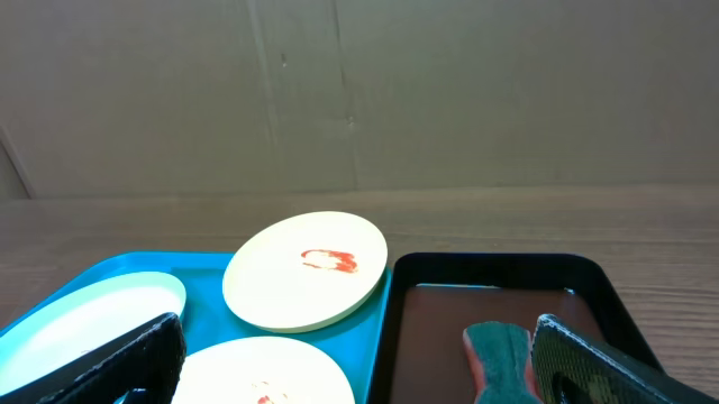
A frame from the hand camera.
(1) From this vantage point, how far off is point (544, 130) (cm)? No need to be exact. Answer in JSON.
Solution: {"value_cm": 55}
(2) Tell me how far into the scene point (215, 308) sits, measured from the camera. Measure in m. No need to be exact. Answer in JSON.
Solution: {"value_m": 0.40}
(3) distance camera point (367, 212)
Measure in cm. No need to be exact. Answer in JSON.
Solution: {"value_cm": 57}
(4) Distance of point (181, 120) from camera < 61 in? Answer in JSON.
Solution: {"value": true}
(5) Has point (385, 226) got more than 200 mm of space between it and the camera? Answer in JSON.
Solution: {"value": true}
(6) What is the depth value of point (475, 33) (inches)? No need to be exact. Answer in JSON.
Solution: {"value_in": 20}
